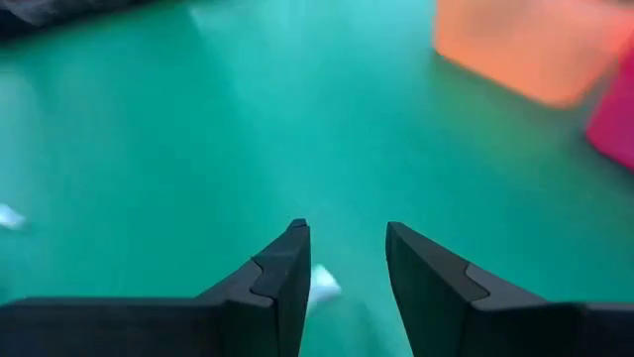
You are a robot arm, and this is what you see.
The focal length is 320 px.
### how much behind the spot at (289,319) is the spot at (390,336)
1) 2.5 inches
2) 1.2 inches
1

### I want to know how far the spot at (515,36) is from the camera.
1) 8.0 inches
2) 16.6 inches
1

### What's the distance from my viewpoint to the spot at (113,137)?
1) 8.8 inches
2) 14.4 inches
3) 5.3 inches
1

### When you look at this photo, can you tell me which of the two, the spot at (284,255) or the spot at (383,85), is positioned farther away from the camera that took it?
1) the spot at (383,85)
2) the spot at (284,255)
1

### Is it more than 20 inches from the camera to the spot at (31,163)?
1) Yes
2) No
2

